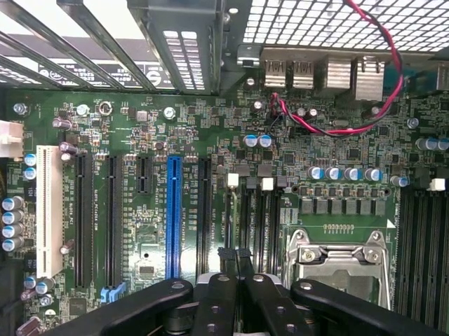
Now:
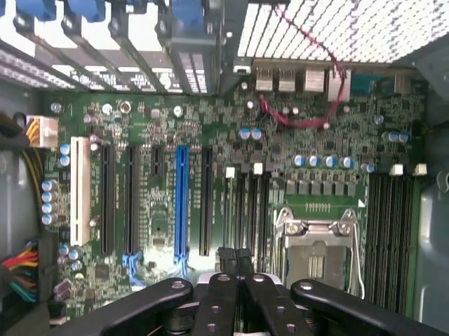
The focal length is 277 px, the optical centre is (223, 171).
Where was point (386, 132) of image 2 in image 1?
[421, 138]
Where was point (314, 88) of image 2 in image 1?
[339, 84]
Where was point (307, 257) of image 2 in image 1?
hidden
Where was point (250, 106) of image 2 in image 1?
[258, 107]
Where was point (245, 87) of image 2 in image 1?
[251, 84]
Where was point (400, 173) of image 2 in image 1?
[442, 188]
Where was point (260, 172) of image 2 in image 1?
[270, 187]
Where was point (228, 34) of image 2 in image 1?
[232, 10]
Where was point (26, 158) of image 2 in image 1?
out of view
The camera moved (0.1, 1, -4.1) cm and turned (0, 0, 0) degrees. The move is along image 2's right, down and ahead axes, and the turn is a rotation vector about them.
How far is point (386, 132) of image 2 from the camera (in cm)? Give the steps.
Same point in image 1: (421, 138)
Lens distortion: small
Corrected for the turn = (421, 138) rotated by (0, 0, 0) degrees = (421, 138)
Shift in x = 421 − 386 = 35 px
Pixels from centre = 421 − 223 = 198 px
Depth = (focal length × move right − pixels from centre × move ahead) ÷ shift = (277 × 0.1 − 198 × (-4.1)) ÷ 35 = (27.7 − (-811.8)) ÷ 35 = 839.5 ÷ 35 = 24.0 cm
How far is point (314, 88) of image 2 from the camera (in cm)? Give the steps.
Same point in image 1: (339, 84)
Lens distortion: small
Corrected for the turn = (339, 84) rotated by (0, 0, 0) degrees = (339, 84)
Shift in x = 339 − 314 = 25 px
Pixels from centre = 339 − 223 = 116 px
Depth = (focal length × move right − pixels from centre × move ahead) ÷ shift = (277 × 0.1 − 116 × (-4.1)) ÷ 25 = (27.7 − (-475.6)) ÷ 25 = 503.3 ÷ 25 = 20.1 cm
